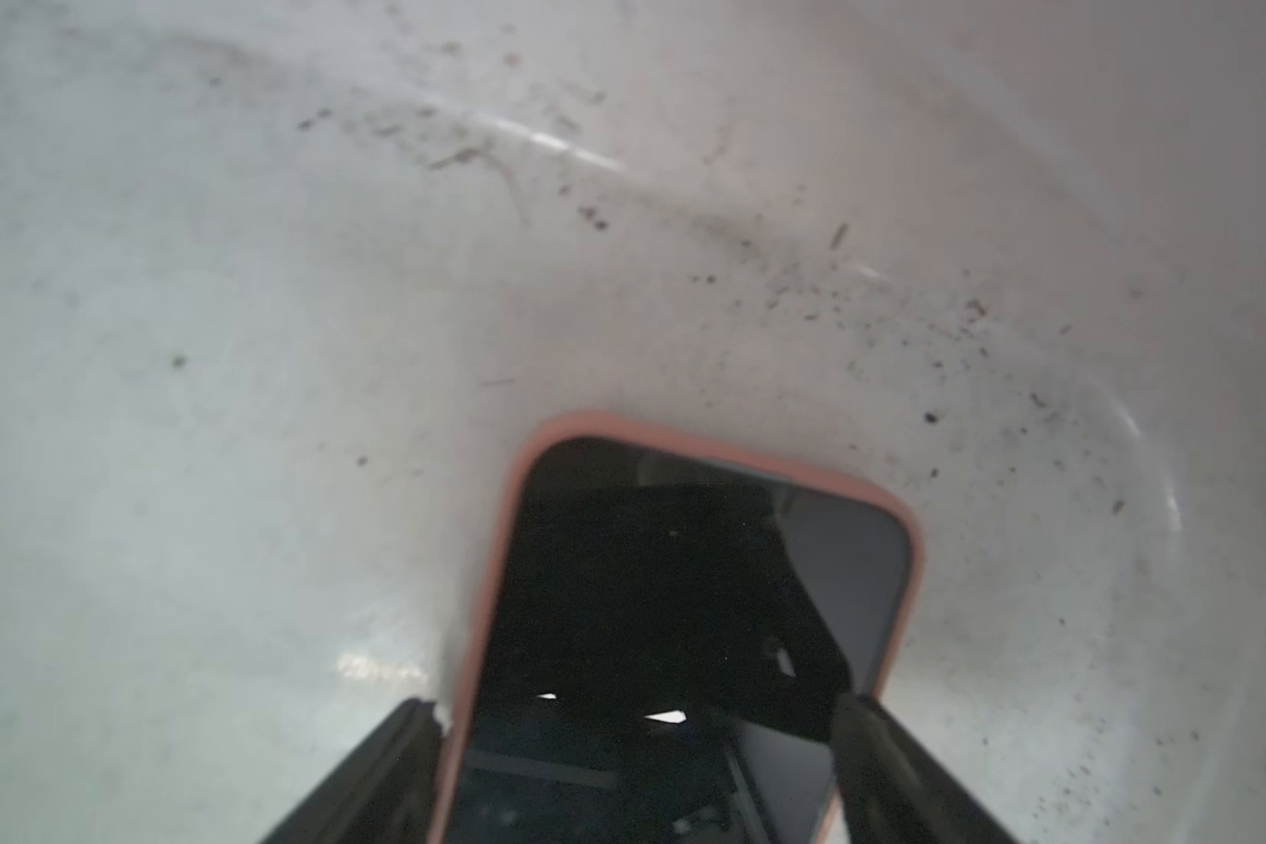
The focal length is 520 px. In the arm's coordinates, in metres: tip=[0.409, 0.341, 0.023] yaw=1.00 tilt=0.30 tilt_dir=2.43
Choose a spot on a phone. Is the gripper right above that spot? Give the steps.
Phone: at (679, 601)
Spot straight below the gripper: (644, 690)
Offset right in the image ~ 0.007 m
Offset up in the image ~ 0.017 m
Image right, in the arm's axes = (cos(yaw), sin(yaw)) = (cos(1.00), sin(1.00)) = (0.540, 0.841)
Image up, in the arm's axes = (-sin(yaw), cos(yaw)) = (-0.841, 0.540)
Move = offset right * image right + offset up * image up = 0.007 * (0.540, 0.841) + 0.017 * (-0.841, 0.540) = (-0.011, 0.015) m
Goal = tip + move = (0.409, 0.341) + (-0.011, 0.015) = (0.398, 0.356) m
Length of the move = sqrt((-0.011)**2 + 0.015**2) = 0.019 m
Lined up (within 0.02 m)? 0.019 < 0.02, so yes
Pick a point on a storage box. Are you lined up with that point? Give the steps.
Storage box: at (313, 283)
Spot straight below the gripper: (644, 690)
Offset right in the image ~ -0.053 m
Offset up in the image ~ 0.069 m
Image right, in the arm's axes = (cos(yaw), sin(yaw)) = (cos(1.00), sin(1.00)) = (0.540, 0.841)
Image up, in the arm's axes = (-sin(yaw), cos(yaw)) = (-0.841, 0.540)
Move = offset right * image right + offset up * image up = -0.053 * (0.540, 0.841) + 0.069 * (-0.841, 0.540) = (-0.087, -0.007) m
Goal = tip + move = (0.409, 0.341) + (-0.087, -0.007) = (0.322, 0.334) m
Length of the move = sqrt((-0.087)**2 + (-0.007)**2) = 0.087 m
Lined up (within 0.02 m)? 0.087 >= 0.02, so no
